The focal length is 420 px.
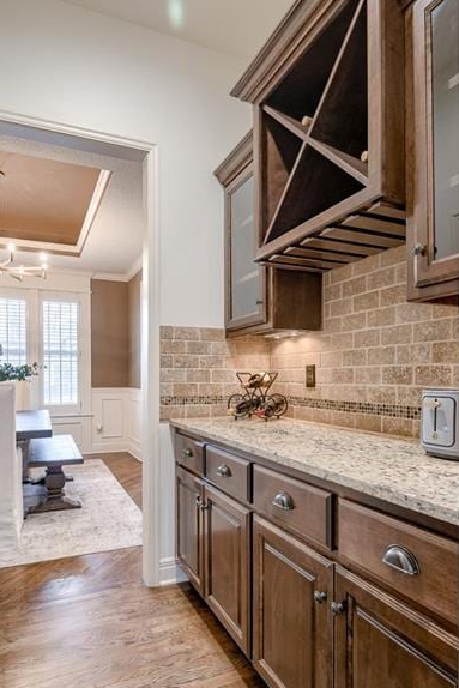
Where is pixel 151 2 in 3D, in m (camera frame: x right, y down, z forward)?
(-0.43, -1.83, 2.41)

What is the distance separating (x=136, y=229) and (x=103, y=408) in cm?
304

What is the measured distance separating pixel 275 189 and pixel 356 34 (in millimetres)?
618

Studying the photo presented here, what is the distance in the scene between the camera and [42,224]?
5.17 meters

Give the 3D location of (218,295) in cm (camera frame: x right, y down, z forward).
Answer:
(-7, -29, 262)

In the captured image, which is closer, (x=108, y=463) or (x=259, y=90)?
(x=259, y=90)

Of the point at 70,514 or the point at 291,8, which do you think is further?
the point at 70,514

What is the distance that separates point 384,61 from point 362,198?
0.39 m

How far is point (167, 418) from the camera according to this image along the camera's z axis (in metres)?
2.39

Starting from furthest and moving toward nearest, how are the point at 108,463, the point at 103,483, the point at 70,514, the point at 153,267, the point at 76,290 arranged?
the point at 76,290, the point at 108,463, the point at 103,483, the point at 70,514, the point at 153,267

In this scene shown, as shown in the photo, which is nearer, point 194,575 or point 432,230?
point 432,230

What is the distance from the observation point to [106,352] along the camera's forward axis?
6.75 meters

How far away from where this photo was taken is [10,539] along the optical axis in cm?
272

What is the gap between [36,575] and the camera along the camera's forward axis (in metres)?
2.36

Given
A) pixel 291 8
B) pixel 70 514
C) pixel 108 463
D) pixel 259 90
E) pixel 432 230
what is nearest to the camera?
pixel 432 230

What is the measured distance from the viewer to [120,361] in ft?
22.4

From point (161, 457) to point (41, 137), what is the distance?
1.88 m

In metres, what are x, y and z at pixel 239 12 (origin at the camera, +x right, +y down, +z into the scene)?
(0.04, -1.83, 2.51)

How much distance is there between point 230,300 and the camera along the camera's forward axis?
2.56 meters

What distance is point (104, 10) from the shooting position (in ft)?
8.03

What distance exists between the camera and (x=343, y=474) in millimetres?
1057

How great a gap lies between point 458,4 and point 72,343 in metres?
6.18

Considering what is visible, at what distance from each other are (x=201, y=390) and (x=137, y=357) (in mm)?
4012
